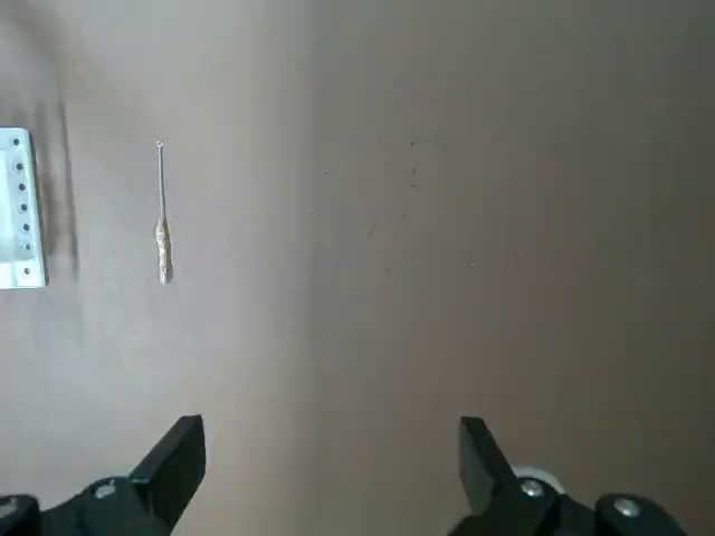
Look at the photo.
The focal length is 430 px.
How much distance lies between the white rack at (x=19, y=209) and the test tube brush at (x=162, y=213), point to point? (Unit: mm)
190 mm
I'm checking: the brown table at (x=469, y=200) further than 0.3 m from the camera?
yes
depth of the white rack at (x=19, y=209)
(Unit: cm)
58.4 cm
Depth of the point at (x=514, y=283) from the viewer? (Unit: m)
0.596 m
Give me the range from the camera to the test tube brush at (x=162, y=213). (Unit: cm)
59.9 cm
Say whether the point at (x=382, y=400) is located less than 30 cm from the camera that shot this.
no
